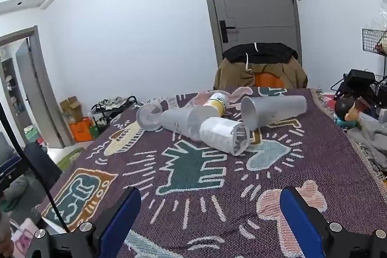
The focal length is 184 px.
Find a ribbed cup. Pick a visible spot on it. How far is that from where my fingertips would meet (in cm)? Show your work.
Where the fingertips would meet: at (211, 187), depth ≈ 12.9 cm
Ribbed cup: at (223, 135), depth ≈ 36.5 cm
Forward = object depth - fingertip depth = 36.5 - 12.9 = 23.6 cm
Right of the fingertips ≈ 2.7 cm
Down from the fingertips ≈ -4.0 cm
Total distance = √(forward² + right² + down²) = √(23.6² + 2.7² + (-4.0)²) = 24.1 cm
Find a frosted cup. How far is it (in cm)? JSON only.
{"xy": [274, 109], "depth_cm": 43.0}
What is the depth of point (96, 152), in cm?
49.6
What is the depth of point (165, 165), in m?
0.395
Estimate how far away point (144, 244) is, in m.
0.230
